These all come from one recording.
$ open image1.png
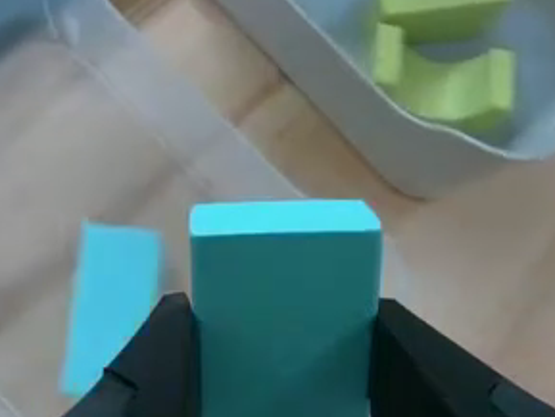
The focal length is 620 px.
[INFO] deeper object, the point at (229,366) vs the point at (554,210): The point at (554,210)
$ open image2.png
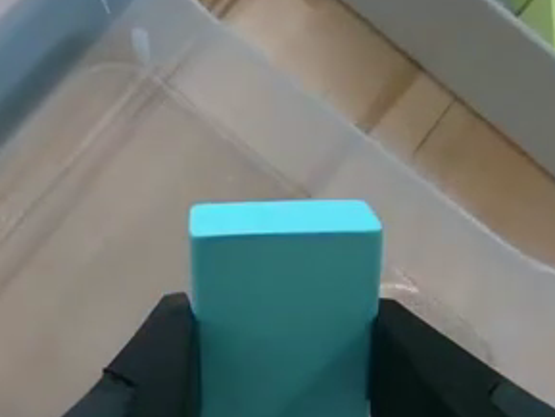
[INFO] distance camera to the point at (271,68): 0.21 m
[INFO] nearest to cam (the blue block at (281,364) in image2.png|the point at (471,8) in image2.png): The blue block at (281,364) in image2.png
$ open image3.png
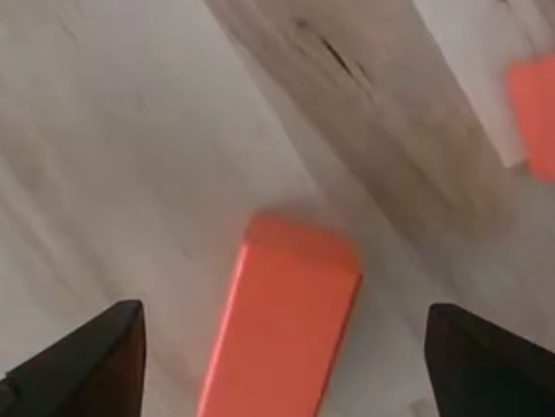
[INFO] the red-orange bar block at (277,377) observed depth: 0.14 m
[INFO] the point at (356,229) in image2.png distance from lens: 0.09 m
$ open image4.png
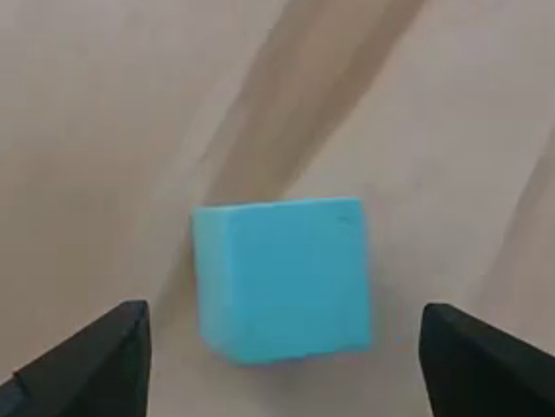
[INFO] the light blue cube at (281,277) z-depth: 0.12 m
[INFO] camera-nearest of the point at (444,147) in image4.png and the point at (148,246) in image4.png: The point at (148,246) in image4.png
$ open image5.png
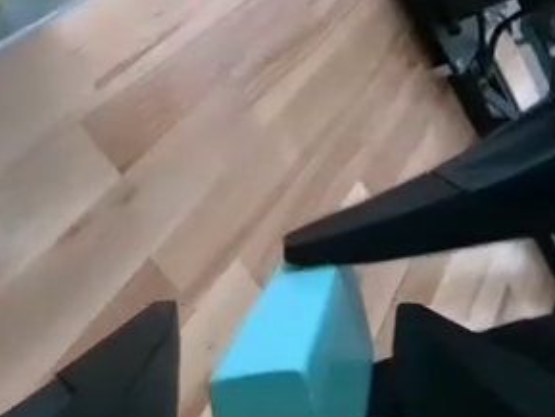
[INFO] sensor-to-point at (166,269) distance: 0.36 m
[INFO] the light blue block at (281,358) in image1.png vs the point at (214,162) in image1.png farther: The point at (214,162) in image1.png
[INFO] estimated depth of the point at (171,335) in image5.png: 0.09 m
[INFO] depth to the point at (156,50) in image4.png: 0.14 m
